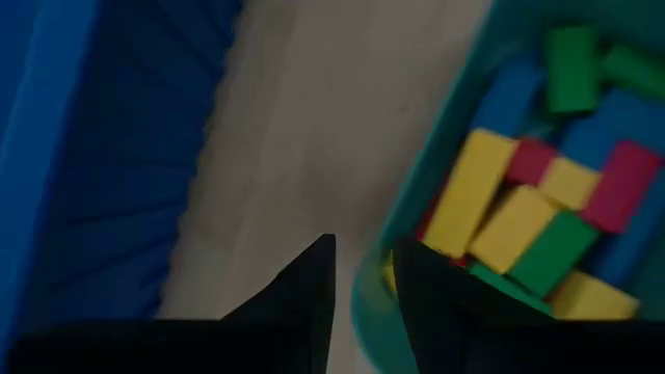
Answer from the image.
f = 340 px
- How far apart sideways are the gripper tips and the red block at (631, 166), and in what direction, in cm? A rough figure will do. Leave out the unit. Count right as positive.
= 19
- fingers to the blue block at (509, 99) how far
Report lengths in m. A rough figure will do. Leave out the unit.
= 0.19
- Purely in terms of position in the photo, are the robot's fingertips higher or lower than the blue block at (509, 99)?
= lower
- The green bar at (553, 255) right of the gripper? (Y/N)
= Y
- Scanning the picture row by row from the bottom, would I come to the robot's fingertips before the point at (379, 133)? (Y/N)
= Y
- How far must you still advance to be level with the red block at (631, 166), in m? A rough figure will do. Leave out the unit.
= 0.12
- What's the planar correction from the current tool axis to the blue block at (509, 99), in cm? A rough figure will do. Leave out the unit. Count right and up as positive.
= [11, 4]
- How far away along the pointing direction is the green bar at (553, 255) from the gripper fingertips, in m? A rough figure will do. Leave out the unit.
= 0.11
